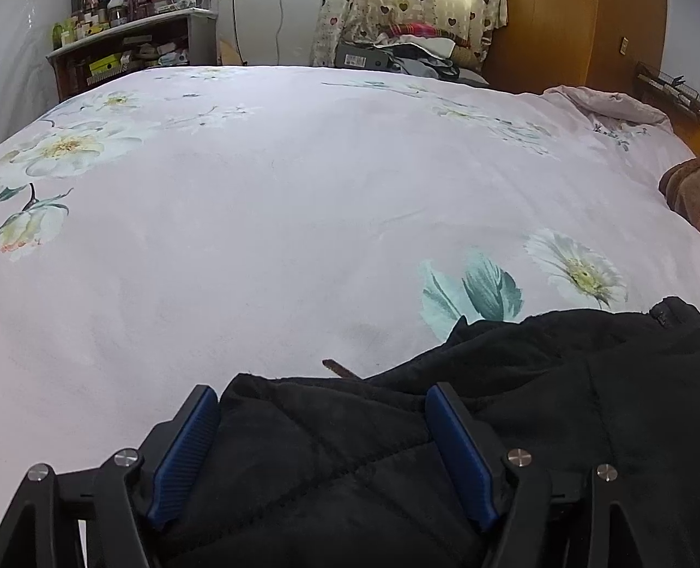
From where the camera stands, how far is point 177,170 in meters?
0.244

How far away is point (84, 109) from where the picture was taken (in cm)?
35.3

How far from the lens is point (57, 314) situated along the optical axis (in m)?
0.126

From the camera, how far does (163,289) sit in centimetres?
15.4

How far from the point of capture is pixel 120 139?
0.285 m

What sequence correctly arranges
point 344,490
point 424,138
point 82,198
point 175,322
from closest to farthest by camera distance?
point 344,490, point 175,322, point 82,198, point 424,138

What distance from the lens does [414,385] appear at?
0.132 meters

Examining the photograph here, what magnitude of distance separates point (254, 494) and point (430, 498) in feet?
0.170

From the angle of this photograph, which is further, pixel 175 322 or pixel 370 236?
pixel 370 236

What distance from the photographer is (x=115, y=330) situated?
0.427ft

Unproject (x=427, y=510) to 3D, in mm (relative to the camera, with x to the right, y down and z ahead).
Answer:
(24, 64, 78)

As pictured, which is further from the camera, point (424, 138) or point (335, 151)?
point (424, 138)

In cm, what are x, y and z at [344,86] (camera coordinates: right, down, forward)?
(-0.2, -37.6, 55.9)

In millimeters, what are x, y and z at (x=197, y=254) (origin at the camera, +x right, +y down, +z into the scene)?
(-87, -18, 177)

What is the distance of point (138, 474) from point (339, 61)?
5.288 ft

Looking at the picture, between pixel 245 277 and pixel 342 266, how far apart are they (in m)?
0.055

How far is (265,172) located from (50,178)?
0.710 ft

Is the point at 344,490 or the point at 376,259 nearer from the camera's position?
the point at 344,490

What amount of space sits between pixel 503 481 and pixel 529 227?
0.257 meters

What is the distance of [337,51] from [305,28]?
0.281m

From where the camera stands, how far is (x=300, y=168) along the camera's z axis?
26.8 centimetres

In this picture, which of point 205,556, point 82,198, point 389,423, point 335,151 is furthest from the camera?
point 335,151

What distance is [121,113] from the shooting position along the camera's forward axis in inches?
13.85
